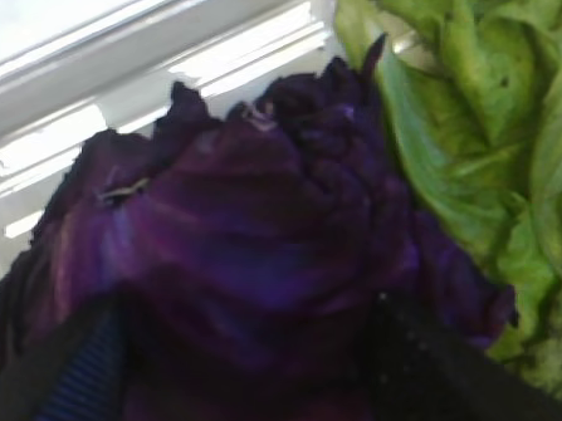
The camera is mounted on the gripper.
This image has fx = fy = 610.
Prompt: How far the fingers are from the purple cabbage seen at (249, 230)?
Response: 0.9 in

